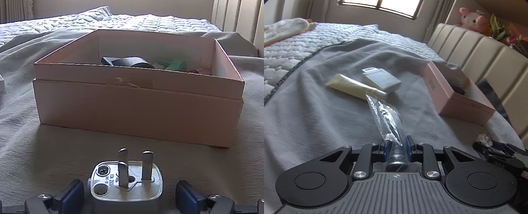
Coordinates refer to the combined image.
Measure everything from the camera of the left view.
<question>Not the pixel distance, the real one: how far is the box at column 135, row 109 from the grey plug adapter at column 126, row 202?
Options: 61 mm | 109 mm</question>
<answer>109 mm</answer>
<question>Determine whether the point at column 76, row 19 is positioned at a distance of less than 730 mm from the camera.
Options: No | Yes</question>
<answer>No</answer>
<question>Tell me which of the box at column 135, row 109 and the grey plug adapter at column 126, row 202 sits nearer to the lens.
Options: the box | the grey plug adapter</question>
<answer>the grey plug adapter</answer>
